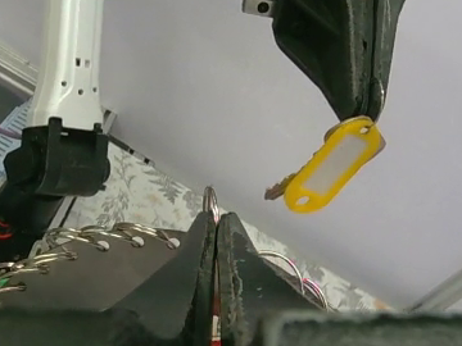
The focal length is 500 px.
- What is the distance between the camera and the yellow key (cm)? Digits only.
= 19.3
- Please estimate the real-world length of the yellow key, taking its longest visible dimension. Give it in cm. Digits only.
= 4.6
